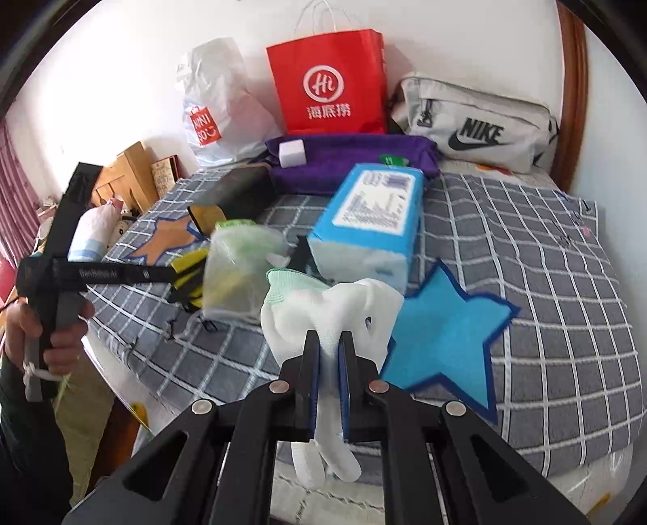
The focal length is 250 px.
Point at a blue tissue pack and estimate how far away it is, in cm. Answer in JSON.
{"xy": [364, 234], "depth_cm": 20.8}
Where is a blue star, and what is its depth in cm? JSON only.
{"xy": [445, 330], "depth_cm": 19.0}
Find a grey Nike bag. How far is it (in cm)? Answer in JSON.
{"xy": [477, 126], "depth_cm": 34.9}
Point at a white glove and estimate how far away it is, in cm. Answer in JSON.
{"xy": [299, 303], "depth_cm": 14.4}
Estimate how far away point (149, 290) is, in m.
0.282
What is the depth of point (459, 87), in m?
0.327
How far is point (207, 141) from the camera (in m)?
0.478
